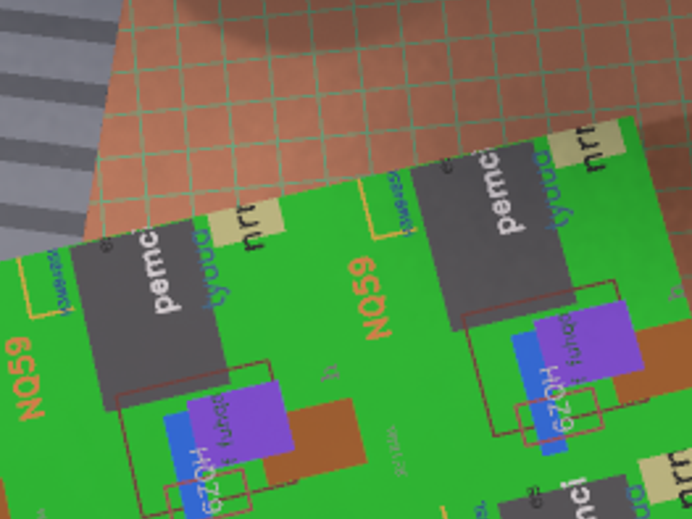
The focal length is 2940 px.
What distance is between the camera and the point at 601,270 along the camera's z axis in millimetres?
624

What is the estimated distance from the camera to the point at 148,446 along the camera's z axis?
0.614 meters

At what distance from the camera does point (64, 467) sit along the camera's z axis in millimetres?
613

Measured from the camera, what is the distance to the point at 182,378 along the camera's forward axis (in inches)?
24.34

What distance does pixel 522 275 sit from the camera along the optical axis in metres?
0.624
